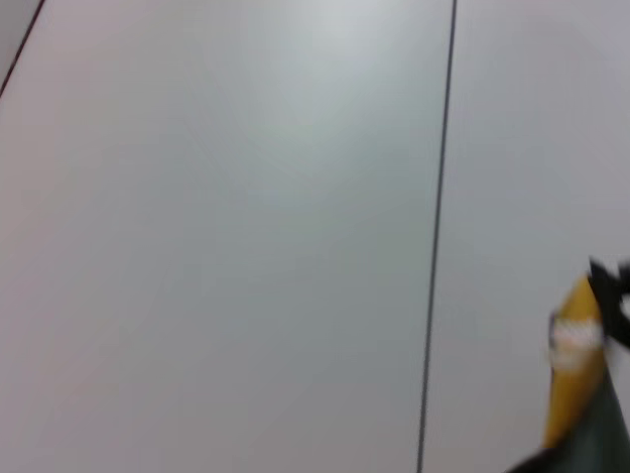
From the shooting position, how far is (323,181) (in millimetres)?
519

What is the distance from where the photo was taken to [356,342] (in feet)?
1.534

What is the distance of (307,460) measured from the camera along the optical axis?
439mm

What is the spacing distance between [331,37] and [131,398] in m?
0.358

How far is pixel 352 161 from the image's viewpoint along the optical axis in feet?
1.718

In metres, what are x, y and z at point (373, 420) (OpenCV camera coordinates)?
(0.043, 0.135, 0.452)

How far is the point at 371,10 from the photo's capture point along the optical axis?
58.8 centimetres

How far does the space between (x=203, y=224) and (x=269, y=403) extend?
15.4 cm

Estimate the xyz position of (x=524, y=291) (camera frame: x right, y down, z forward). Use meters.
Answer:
(0.170, 0.045, 0.504)

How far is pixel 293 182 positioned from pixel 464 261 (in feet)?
0.512

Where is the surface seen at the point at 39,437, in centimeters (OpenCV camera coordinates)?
(-19.3, 14.1, 43.2)

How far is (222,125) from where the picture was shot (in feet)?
1.782

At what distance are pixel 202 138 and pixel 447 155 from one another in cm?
21.3

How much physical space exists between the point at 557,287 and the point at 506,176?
103 millimetres

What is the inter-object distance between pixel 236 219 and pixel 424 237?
156 millimetres

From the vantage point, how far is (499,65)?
581 mm

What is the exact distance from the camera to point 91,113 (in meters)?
0.539

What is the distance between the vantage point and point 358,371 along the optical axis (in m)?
0.463
